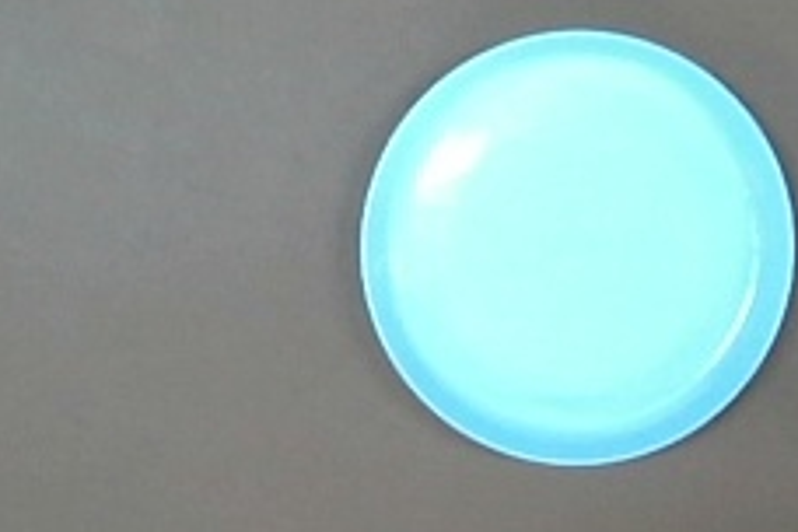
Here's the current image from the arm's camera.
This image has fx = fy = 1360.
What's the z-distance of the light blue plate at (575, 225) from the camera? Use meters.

Depth: 0.594 m.

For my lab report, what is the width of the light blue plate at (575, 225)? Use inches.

I'd estimate 7.3 in.

